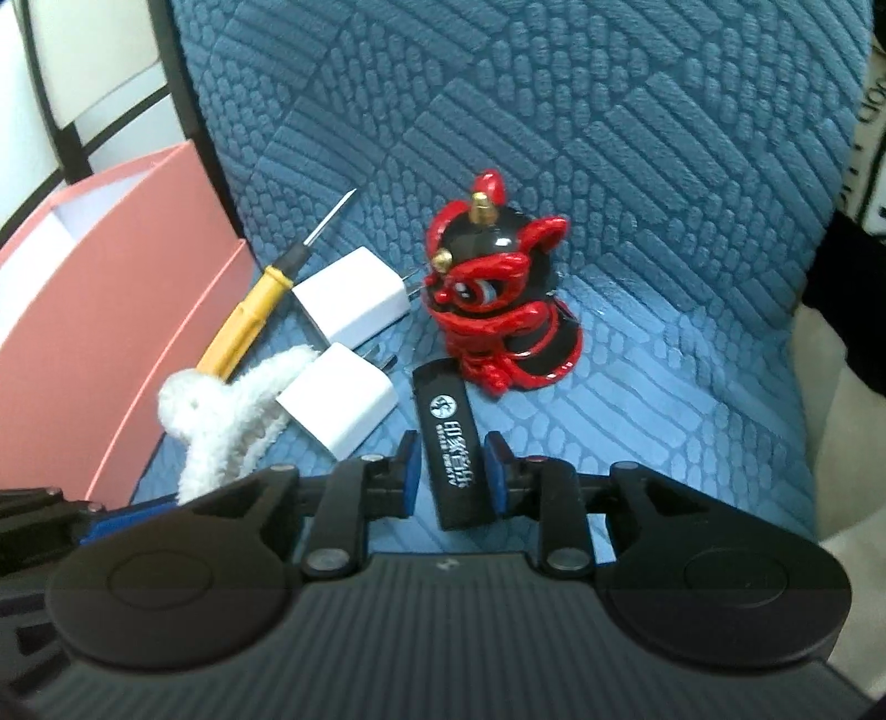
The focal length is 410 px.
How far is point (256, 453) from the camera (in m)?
0.182
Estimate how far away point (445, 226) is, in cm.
16.7
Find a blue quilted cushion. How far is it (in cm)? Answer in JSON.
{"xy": [687, 130], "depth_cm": 14.2}
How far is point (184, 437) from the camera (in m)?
0.156
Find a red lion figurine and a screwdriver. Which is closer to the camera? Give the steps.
Red lion figurine: pixel (490, 286), depth ~ 15.5 cm
Screwdriver: pixel (244, 323), depth ~ 21.9 cm
Comparison: 15.5 < 21.9
Closer to the camera: red lion figurine
